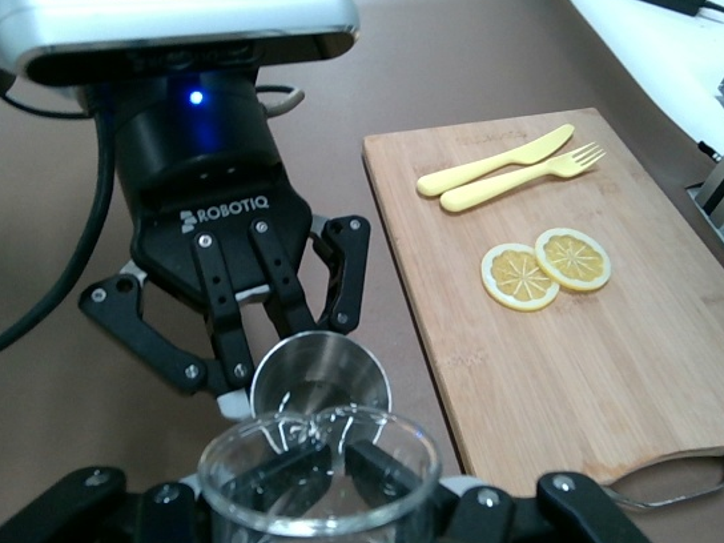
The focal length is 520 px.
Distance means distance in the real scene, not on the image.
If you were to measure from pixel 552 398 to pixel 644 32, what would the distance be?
542 millimetres

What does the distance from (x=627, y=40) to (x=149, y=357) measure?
2.164 ft

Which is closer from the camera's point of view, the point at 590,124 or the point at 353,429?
the point at 353,429

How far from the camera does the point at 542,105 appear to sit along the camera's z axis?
52.6 cm

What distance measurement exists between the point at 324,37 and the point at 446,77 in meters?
0.39

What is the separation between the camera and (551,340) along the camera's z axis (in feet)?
1.13

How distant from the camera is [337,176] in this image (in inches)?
18.34

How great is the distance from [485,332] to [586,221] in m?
0.14

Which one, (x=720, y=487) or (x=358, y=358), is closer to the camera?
(x=358, y=358)

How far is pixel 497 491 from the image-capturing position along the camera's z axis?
115 mm

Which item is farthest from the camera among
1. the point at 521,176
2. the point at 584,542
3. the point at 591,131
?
the point at 591,131

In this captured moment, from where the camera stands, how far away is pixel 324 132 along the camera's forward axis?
50.2 cm

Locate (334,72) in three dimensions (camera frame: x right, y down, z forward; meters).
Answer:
(-0.030, -0.220, 0.564)

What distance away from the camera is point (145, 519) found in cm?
9.8

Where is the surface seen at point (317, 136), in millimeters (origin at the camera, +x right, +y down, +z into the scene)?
(-43, -131, 500)

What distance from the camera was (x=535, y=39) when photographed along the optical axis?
604 millimetres

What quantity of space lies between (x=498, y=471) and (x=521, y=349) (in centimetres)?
8.3

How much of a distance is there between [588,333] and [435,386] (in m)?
0.11

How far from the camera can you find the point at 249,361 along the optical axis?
0.709 ft

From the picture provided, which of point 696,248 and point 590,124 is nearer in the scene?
point 696,248

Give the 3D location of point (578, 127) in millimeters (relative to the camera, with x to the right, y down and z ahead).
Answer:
(205, -137, 477)

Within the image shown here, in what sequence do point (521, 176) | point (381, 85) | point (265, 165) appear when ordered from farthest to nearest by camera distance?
point (381, 85)
point (521, 176)
point (265, 165)

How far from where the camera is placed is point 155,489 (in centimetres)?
11.1
